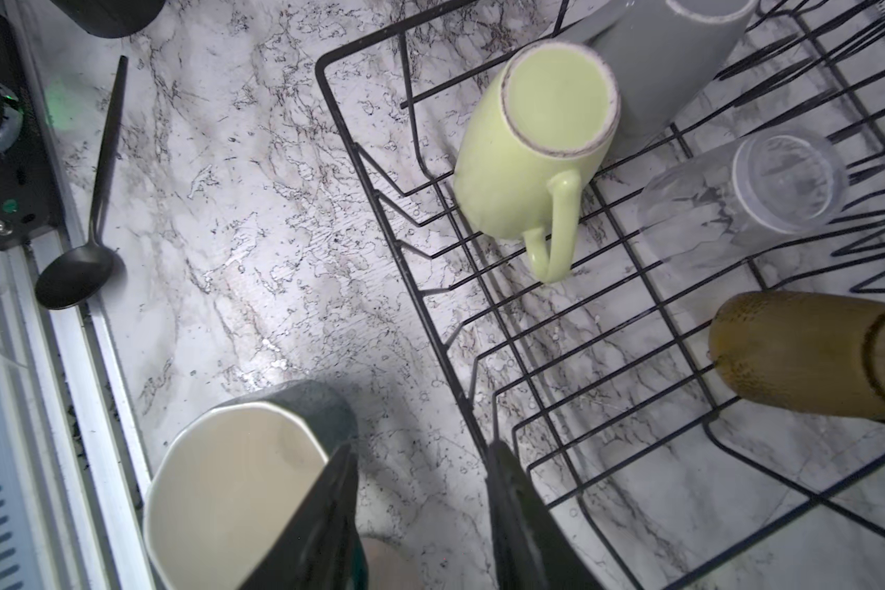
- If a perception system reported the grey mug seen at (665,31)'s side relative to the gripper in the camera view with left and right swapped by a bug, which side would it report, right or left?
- left
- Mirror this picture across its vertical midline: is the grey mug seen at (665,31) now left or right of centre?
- left
